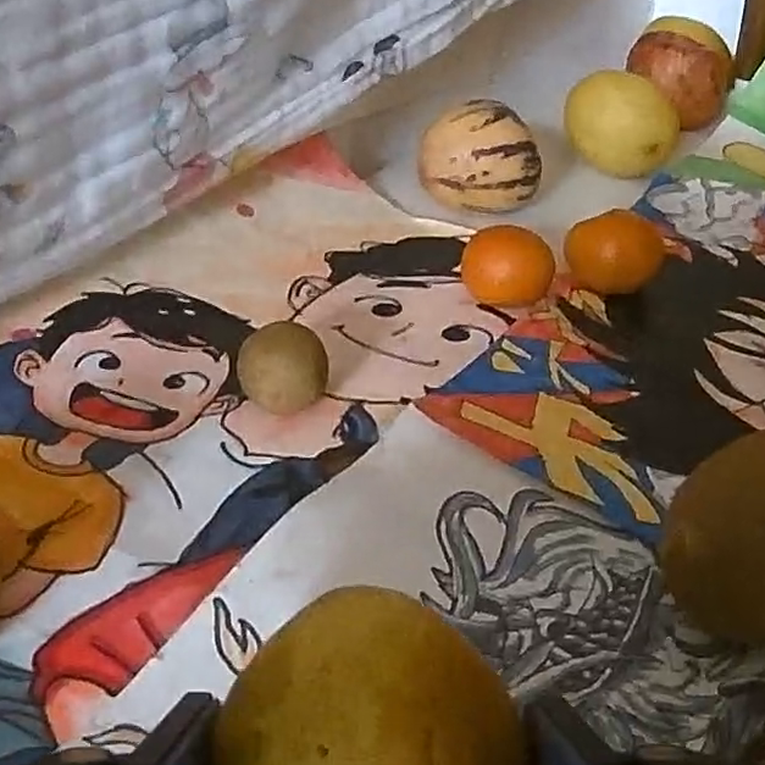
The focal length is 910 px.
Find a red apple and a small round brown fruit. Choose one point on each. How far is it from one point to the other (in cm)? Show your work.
Red apple: pixel (678, 54), depth ≈ 47.6 cm
Small round brown fruit: pixel (286, 362), depth ≈ 26.0 cm
Gap across the image ≈ 31.0 cm
Depth gap = 47.6 − 26.0 = 21.6 cm
Total distance = √(gap across the image² + depth gap²) = √(31.0² + 21.6²) = 37.8 cm
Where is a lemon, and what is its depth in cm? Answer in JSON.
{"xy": [624, 126], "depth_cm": 40.9}
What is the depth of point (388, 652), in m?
0.135
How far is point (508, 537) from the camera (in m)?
0.226
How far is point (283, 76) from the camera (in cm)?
31.5
